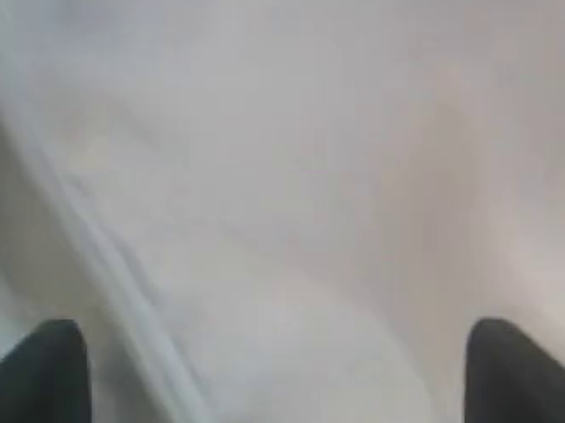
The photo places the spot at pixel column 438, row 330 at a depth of 27 centimetres.
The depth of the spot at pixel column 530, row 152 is 29 centimetres.
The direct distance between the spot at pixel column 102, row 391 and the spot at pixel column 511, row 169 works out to 15 centimetres.
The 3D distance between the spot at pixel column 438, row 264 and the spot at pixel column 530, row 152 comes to 5 centimetres.
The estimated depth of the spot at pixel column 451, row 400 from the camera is 26 centimetres.
